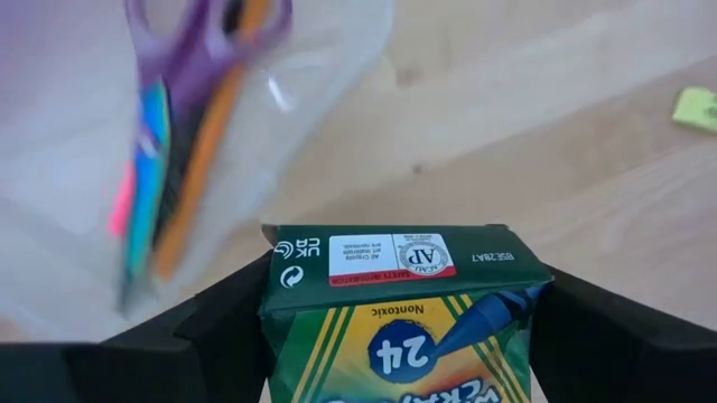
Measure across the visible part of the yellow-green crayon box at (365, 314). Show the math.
True size ≈ 6.1 cm
Edges: (260, 314), (530, 314)
Size in the image = 530 - 260 = 270 px
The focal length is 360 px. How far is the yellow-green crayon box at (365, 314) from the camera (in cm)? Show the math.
Distance = focal length · true size / size in the image = 360 · 6.1 / 270 = 8.1 cm
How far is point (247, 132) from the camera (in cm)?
18.9
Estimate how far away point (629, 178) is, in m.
0.22
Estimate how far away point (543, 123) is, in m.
0.21
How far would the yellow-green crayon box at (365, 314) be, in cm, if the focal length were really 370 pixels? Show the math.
Distance = focal length · true size / size in the image = 370 · 6.1 / 270 = 8.4 cm
